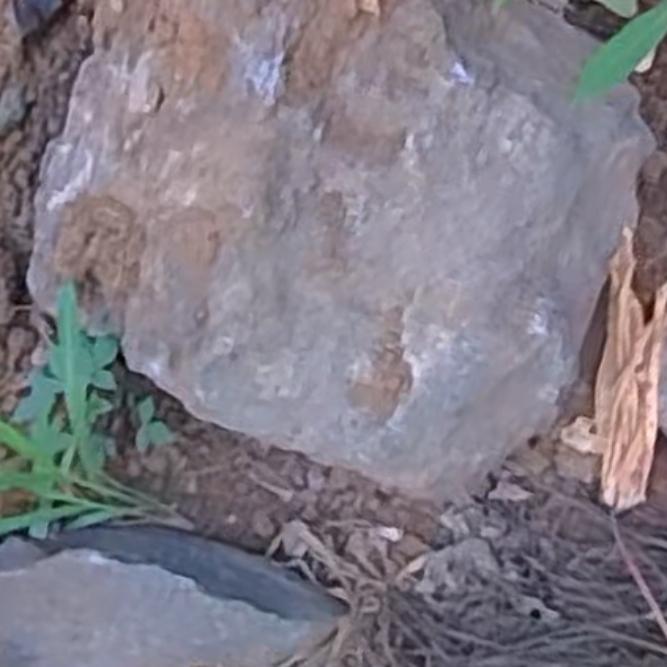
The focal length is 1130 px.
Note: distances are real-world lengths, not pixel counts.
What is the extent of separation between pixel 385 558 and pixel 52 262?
22.1 centimetres

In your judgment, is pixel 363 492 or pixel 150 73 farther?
pixel 363 492

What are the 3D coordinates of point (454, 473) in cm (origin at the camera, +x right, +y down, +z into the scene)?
(5.1, 6.0, 48.3)

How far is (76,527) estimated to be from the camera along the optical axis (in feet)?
1.78

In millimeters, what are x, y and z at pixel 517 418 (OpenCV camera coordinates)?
(77, 36, 481)

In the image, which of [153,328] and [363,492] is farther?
[363,492]

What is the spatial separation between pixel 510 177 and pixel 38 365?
10.47 inches

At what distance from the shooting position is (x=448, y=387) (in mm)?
454

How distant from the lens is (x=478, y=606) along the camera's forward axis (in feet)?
1.80

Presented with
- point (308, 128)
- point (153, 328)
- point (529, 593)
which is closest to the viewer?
point (308, 128)

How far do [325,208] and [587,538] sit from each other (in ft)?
0.73

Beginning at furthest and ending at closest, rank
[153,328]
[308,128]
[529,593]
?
1. [529,593]
2. [153,328]
3. [308,128]

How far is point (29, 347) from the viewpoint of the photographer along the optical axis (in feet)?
1.90

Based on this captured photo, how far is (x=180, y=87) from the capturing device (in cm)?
43.0

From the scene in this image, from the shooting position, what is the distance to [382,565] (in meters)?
0.57

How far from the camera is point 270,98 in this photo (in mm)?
422

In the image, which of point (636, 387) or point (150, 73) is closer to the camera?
point (150, 73)

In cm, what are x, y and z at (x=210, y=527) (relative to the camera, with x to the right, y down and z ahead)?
(-6.4, 10.1, 58.0)

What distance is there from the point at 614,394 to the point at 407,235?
0.15 metres

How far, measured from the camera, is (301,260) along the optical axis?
44.7 centimetres

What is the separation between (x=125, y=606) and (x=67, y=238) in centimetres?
16.7

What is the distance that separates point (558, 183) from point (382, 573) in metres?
0.21

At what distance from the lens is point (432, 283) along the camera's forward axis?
45.3cm
